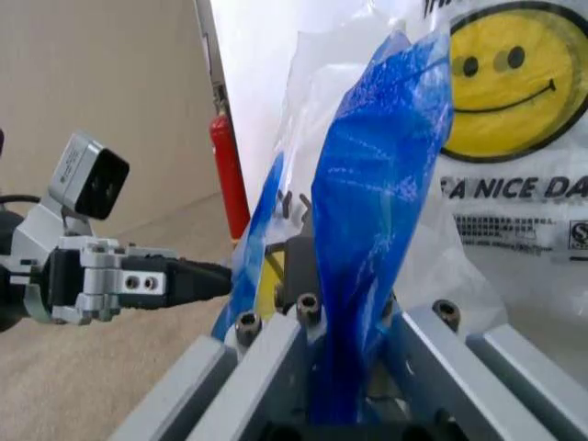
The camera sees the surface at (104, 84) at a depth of 1.837 meters.
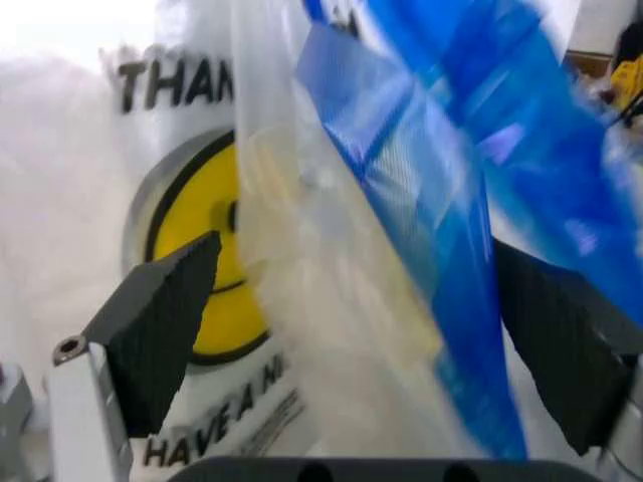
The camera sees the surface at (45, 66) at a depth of 0.154 meters.
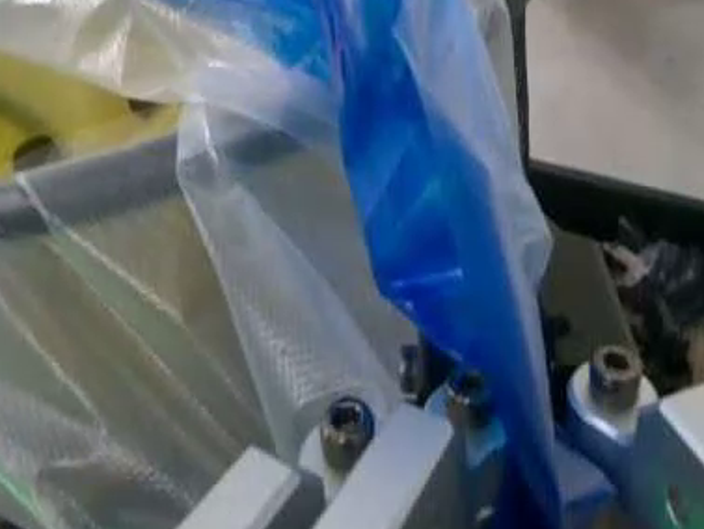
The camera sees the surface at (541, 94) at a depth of 0.515 meters.
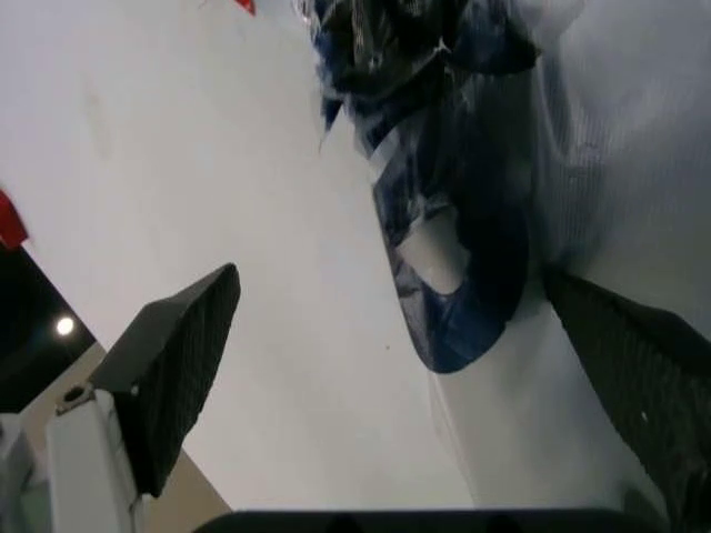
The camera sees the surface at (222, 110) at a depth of 0.231 meters.
